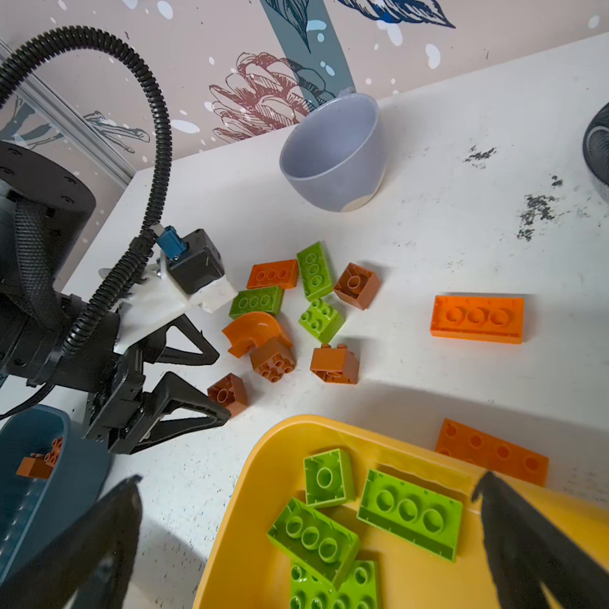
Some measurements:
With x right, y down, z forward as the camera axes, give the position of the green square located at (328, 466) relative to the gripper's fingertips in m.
0.013, 0.069, 0.167
